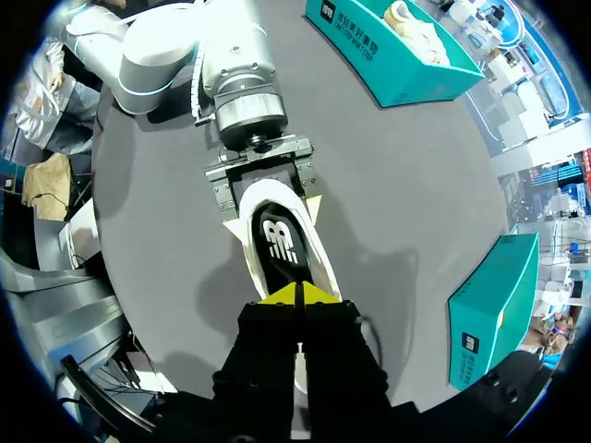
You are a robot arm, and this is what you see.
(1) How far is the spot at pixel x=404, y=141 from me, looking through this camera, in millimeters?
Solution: 308 mm
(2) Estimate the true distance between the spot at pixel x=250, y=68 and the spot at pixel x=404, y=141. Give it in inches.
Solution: 11.2 in
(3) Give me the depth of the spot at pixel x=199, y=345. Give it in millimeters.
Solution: 242 mm
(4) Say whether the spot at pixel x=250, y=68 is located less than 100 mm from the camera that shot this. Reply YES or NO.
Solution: NO
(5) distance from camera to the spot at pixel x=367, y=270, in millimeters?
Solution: 281 mm
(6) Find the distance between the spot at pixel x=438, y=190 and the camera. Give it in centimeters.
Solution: 30.7 cm
